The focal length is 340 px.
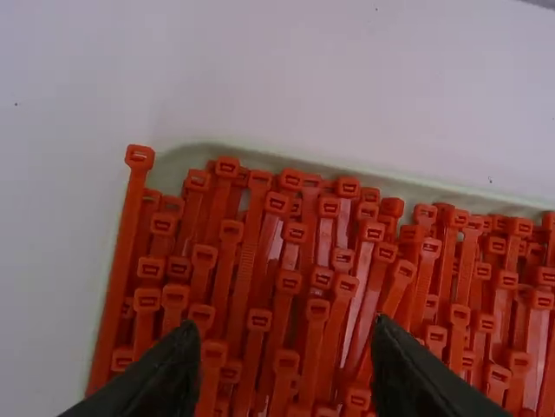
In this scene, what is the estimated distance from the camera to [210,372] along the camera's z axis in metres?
0.125

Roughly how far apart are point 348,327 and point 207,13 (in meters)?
0.156

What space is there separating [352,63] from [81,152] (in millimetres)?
132

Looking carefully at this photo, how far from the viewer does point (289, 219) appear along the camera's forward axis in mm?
142

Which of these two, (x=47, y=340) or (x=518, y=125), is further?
(x=518, y=125)

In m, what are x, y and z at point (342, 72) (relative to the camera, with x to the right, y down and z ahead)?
(0.029, -0.069, 0.167)

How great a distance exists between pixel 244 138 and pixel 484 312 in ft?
0.443

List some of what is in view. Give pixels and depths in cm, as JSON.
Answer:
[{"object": "heads", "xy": [295, 286], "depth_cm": 13.7}]

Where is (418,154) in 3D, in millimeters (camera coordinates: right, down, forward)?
(66, -29, 167)

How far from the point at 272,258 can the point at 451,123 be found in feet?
0.383

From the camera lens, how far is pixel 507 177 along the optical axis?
175 mm

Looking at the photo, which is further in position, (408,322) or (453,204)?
(453,204)

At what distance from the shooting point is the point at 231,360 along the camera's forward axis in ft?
0.425

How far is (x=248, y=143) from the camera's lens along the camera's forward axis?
5.86 inches

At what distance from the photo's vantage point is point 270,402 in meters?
0.130

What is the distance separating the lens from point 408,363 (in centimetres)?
6.8

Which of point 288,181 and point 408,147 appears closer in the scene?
point 288,181

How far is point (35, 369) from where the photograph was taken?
0.126 meters
